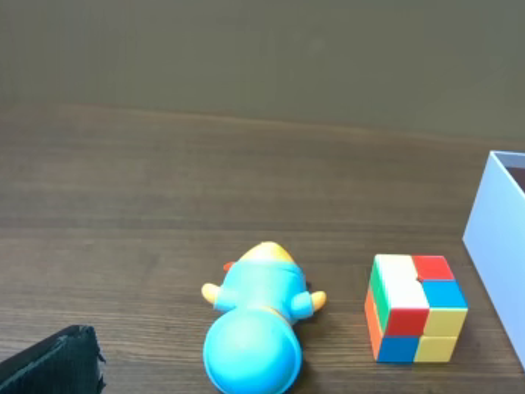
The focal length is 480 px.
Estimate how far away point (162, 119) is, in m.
0.581
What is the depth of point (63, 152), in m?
0.488
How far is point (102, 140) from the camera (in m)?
0.519
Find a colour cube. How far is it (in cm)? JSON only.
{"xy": [415, 305], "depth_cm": 28.2}
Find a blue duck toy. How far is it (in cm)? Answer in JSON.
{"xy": [252, 355], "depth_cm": 24.7}
